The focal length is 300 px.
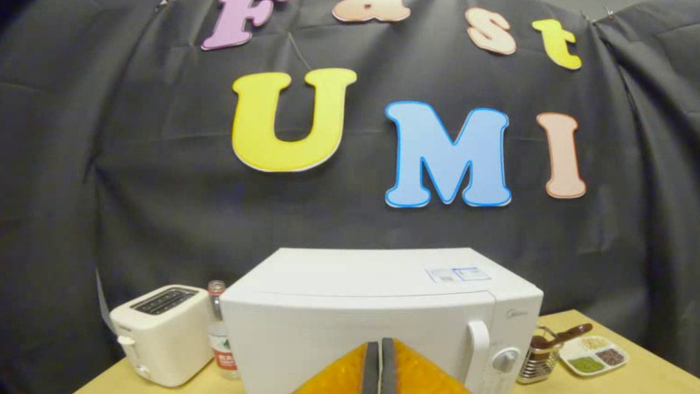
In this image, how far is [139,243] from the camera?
0.70 m

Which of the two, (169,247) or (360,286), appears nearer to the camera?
(360,286)

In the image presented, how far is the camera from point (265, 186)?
28.92 inches

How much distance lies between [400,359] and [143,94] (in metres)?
1.09

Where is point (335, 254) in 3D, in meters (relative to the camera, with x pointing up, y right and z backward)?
(-0.132, -0.030, -0.583)

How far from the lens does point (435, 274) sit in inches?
16.74

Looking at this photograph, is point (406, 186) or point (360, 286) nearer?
point (360, 286)

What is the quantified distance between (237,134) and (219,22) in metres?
0.57

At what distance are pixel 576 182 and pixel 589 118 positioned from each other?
0.32 meters

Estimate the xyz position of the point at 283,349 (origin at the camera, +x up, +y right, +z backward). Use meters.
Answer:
(-0.229, -0.094, -0.333)

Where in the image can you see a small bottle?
(219, 328)

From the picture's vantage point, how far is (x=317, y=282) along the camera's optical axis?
403 millimetres

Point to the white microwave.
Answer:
(375, 306)

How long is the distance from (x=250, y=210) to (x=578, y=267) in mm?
1038

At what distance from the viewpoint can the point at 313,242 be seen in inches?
29.31

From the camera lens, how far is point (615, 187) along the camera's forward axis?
2.441 feet

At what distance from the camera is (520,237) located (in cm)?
74.8

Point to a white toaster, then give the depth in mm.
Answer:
(162, 333), 391 mm

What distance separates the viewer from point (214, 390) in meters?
0.41

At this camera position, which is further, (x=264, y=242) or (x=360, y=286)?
(x=264, y=242)
